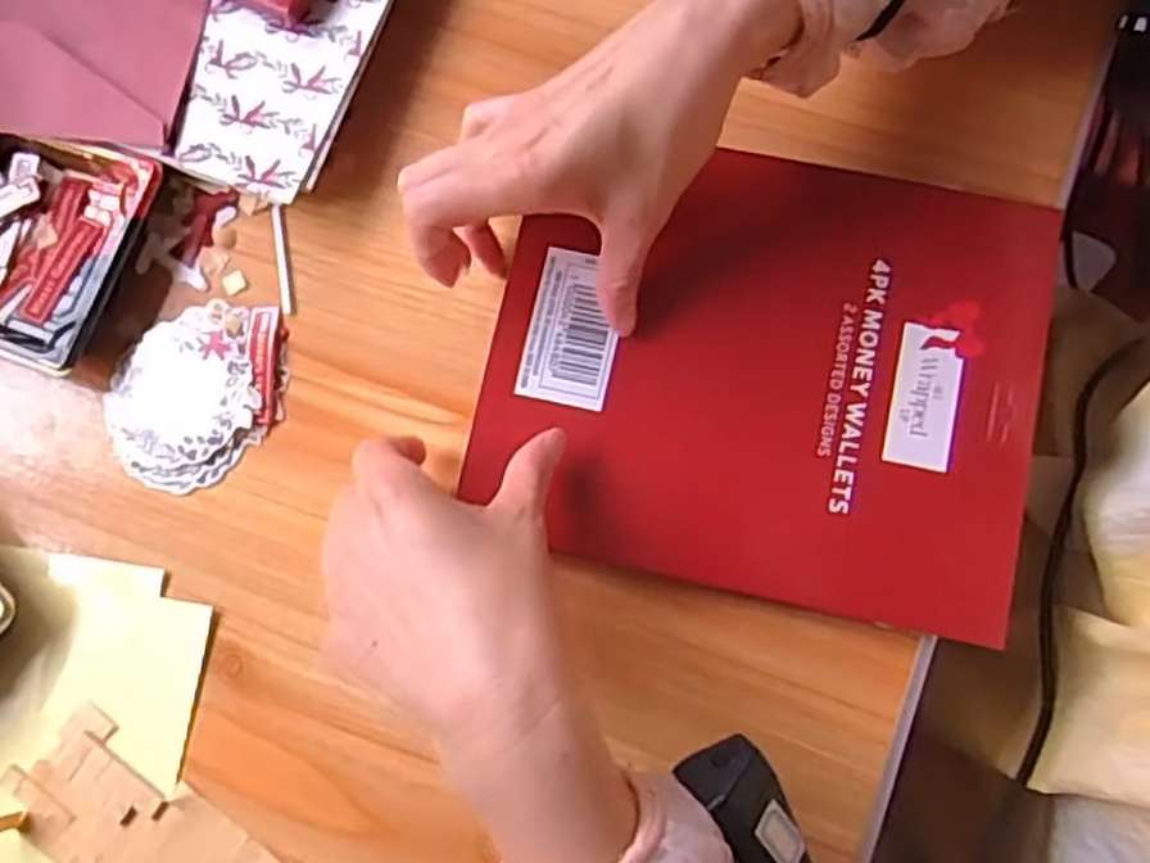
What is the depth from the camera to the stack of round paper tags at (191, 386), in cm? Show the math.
Edges: (191, 305), (191, 493)
Actual span parallel to the image plane ≈ 8.9 cm
Span in pixels = 493 - 305 = 188 px
Focal length ≈ 910 px
Distance from the camera = focal length * actual span / span in pixels = 910 * 8.9 / 188 = 43.1 cm
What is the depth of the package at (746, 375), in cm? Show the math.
Edges: (496, 324), (1035, 429)
Actual span parallel to the image plane ≈ 24.1 cm
Span in pixels = sqrt((1035 - 496)^2 + (429 - 324)^2) = 549 px
Distance from the camera = focal length * actual span / span in pixels = 910 * 24.1 / 549 = 39.9 cm
